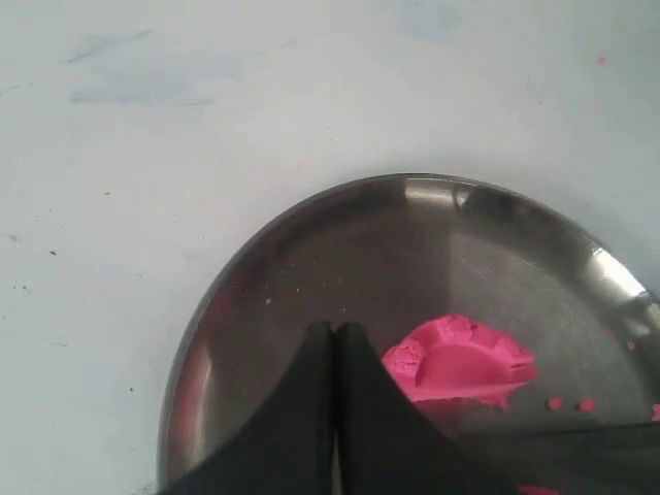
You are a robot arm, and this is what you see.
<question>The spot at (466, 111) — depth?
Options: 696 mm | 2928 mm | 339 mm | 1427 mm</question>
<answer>339 mm</answer>
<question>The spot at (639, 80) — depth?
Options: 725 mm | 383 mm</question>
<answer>383 mm</answer>
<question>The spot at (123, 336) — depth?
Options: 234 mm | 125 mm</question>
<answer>234 mm</answer>
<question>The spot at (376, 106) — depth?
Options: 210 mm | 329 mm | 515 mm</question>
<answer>329 mm</answer>
